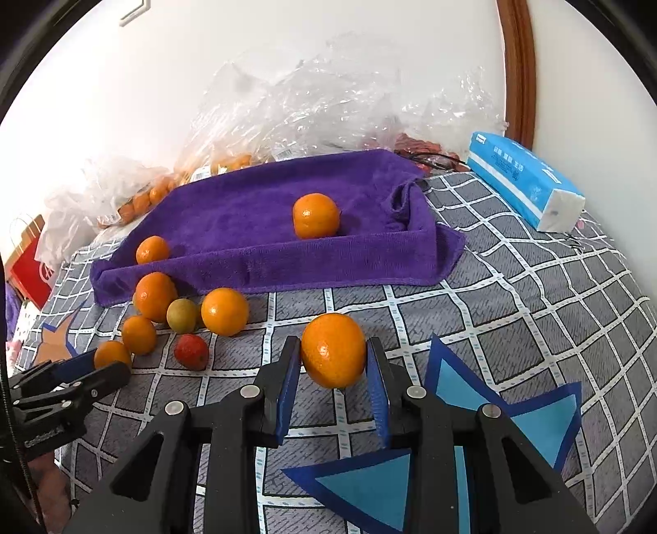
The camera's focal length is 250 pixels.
(1) Q: distance between the spot at pixel (296, 423) and the spot at pixel (468, 218)? (in inches) No need to be exact. Tell me briefly.
Solution: ~9 inches
(2) Q: distance between the spot at pixel (254, 440) and the spot at pixel (118, 320)? (in inches) No need to be exact. Tell me briefly.
Solution: ~9 inches
(3) Q: distance between the spot at pixel (318, 286) and the spot at pixel (313, 180)? (in inches) No need to be exact. Tell me briefly.
Solution: ~8 inches
(4) Depth reading at the spot at pixel (118, 320)? (in inches) No need to be exact. Tell me briefly.
Solution: Roughly 7 inches.
(5) Which sits closer to the camera, the spot at pixel (296, 423) or the spot at pixel (313, 180), in this frame? Answer in a sentence.
Solution: It's the spot at pixel (296, 423).
(6) Which has the larger depth value, the spot at pixel (254, 440) or the spot at pixel (468, 218)? Answer in a sentence.
Solution: That's the spot at pixel (468, 218).
(7) Depth estimate for the spot at pixel (155, 399), please. (in inches) No need to be exact. Tell me briefly.
Solution: Looks like 5 inches.
